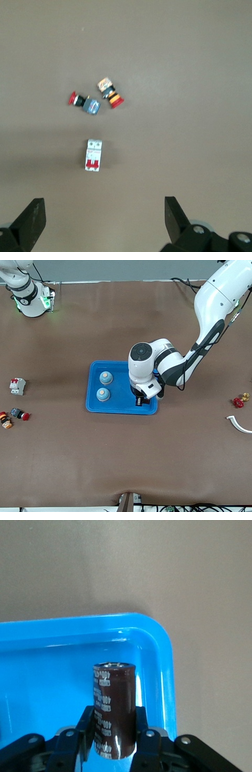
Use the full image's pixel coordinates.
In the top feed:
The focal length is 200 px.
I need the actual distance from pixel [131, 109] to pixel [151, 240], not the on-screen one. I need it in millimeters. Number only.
398
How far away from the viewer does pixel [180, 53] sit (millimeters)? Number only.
559
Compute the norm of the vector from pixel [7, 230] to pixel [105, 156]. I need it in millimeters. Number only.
463
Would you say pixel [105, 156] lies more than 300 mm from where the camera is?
Yes.
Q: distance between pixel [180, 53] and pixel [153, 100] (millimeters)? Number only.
147
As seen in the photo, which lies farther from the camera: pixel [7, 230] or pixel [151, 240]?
pixel [151, 240]
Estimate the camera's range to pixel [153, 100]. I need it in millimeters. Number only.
565
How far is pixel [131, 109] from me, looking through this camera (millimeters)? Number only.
560
